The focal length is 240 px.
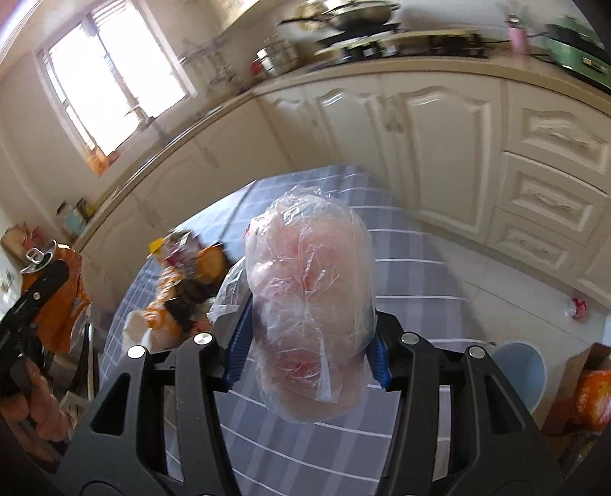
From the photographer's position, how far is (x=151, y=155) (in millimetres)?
1345

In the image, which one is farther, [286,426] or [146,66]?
[146,66]

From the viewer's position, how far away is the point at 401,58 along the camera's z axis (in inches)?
20.92

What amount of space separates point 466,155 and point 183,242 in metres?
0.798

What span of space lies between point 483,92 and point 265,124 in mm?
1166

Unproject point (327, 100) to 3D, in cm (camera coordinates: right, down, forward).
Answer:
(8.6, -56.8, 86.8)

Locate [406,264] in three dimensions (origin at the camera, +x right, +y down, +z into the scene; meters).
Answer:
(0.093, 0.026, 0.205)

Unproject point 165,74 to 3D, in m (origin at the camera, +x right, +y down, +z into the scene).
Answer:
(-1.102, -1.254, 1.262)

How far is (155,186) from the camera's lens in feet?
3.305

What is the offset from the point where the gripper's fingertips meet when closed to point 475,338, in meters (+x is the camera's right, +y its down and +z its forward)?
(0.131, 0.044, 0.008)

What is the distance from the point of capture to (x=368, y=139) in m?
0.892

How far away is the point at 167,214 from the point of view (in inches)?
43.40

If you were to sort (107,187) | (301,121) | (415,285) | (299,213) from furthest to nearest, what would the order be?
(107,187), (301,121), (415,285), (299,213)

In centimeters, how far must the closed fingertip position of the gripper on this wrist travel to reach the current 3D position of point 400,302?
9.8

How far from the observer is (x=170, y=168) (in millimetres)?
1031

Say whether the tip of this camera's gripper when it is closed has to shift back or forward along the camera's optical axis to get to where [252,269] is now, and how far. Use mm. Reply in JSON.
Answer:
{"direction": "back", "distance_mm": 27}

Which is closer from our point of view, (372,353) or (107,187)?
(372,353)

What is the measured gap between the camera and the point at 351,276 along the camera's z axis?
91 mm

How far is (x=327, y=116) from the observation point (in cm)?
95.2

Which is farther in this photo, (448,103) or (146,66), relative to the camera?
(146,66)

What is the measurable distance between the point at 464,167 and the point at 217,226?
0.758 m

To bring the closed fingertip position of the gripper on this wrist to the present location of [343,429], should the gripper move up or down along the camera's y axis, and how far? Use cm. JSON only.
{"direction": "down", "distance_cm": 10.8}

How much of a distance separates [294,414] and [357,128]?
3.222 feet

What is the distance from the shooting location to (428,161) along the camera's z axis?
74.8cm

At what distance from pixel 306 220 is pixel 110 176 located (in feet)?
6.048

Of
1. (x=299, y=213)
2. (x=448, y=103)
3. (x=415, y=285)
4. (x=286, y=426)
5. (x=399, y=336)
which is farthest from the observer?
(x=448, y=103)

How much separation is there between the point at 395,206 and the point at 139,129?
1.641 m
